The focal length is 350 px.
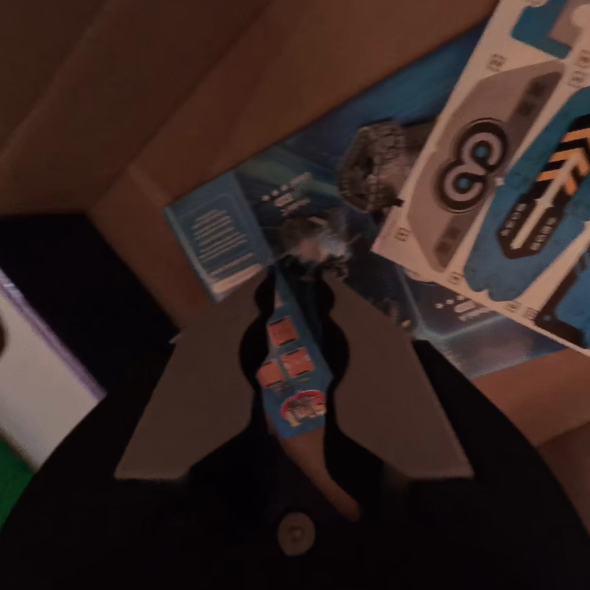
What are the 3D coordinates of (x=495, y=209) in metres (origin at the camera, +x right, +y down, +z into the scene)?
(0.080, -0.033, 0.140)

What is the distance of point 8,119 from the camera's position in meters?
0.10

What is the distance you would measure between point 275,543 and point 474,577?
2.7cm

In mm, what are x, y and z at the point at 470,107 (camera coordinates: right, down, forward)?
(67, -70, 134)

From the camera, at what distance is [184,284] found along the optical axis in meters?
0.18

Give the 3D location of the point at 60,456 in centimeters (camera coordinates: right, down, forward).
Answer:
(-4.4, 3.1, 6.6)

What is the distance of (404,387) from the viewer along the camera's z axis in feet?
0.26

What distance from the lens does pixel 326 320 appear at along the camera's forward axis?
4.95 inches

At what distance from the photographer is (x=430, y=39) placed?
133 millimetres

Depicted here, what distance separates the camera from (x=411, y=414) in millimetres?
73

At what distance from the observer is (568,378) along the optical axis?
0.15 m

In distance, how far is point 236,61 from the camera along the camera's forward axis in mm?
149

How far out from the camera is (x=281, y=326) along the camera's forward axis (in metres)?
0.17
